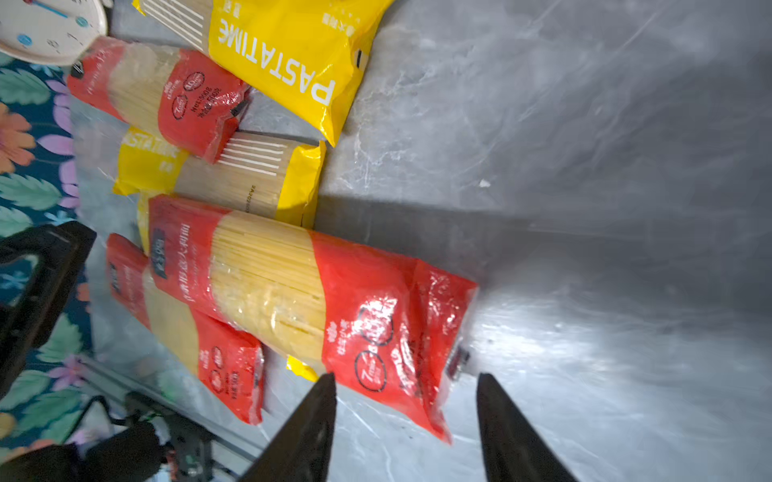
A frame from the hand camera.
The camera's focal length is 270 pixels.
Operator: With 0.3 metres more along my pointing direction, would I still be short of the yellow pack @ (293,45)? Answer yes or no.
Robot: No
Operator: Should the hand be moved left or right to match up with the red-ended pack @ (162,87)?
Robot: The red-ended pack @ (162,87)? left.
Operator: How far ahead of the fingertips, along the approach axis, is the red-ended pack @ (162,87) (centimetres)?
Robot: The red-ended pack @ (162,87) is 21.9 centimetres ahead.
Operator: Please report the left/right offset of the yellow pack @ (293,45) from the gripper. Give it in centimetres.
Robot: That's 7.2 centimetres left.
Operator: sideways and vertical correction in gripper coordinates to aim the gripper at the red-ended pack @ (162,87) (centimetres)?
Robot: Move the gripper 22.0 centimetres left and 8.7 centimetres up.
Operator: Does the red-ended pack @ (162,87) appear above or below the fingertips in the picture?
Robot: In the picture, the red-ended pack @ (162,87) is above the fingertips.
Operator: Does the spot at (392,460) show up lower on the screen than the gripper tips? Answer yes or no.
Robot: Yes.
